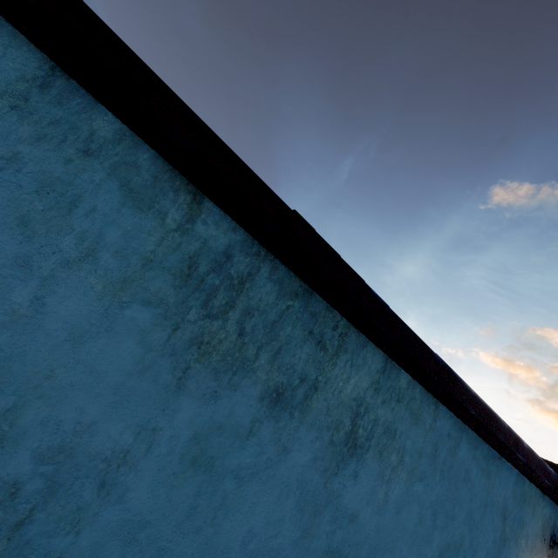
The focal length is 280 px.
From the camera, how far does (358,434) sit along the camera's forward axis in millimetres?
1953

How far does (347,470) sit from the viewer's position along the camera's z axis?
6.22ft

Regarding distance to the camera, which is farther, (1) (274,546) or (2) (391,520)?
(2) (391,520)

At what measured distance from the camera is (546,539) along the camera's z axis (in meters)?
3.30

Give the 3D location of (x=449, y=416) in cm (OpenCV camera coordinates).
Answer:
(150, 121, 246)

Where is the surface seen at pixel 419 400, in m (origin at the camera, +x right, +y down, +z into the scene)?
(1.15, 0.99, 2.28)

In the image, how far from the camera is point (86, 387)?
121 centimetres

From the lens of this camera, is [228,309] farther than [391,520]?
No

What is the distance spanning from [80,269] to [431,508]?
121 inches

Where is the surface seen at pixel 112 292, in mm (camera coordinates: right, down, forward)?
(-761, 62, 1271)

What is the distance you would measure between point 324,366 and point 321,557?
119cm

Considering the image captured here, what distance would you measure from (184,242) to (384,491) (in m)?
2.25

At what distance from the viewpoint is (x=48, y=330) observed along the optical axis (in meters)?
1.16

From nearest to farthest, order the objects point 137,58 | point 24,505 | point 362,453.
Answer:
point 24,505 < point 137,58 < point 362,453

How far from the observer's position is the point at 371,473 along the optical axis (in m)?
2.00

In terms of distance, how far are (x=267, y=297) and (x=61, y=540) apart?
4.50 feet

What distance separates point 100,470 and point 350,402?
4.79 feet

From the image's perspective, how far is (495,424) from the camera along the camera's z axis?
2.67 meters

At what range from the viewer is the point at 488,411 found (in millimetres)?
2617

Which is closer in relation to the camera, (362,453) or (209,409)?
(209,409)

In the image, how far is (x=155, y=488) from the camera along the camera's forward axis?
1.33 m

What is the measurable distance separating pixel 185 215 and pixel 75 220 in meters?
0.47

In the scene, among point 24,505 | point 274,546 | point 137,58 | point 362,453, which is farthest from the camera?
point 362,453
